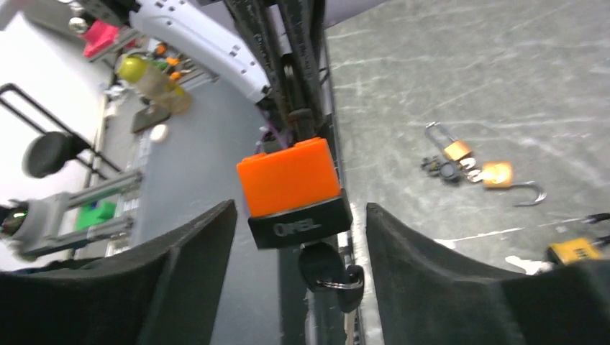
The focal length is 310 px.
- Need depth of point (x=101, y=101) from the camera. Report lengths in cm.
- Approx. 274.8 cm.
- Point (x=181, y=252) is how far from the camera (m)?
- Approx. 0.088 m.
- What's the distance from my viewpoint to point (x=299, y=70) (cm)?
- Approx. 13.6 cm.
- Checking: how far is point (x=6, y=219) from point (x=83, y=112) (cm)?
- Approx. 220.0 cm.
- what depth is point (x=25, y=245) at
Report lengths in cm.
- Approx. 79.6 cm.
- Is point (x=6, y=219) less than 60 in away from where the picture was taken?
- Yes.
